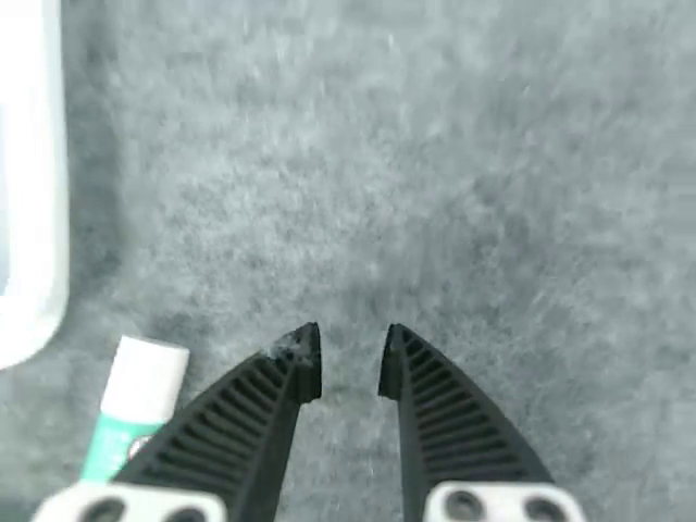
With the surface at (450, 494) as zero, what's the depth of the surface at (24, 172)?
Answer: approx. 0.10 meters
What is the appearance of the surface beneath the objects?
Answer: The surface is a mottled grey.
Q: distance between the surface at (32, 201) and the glue stick seen at (136, 408)?
Answer: approx. 0.08 meters
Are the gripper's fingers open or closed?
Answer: Partly open, with nothing between them.
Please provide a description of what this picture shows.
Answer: A black, ridged two-fingered gripper with white mounts is positioned above a mottled grey surface, with a green tube with a white cap at the lower left and part of a white, round-cornered object at the upper left.
does the surface at (465, 81) sit closer to the lens than the glue stick seen at (136, 408) does
True or false?
Answer: false
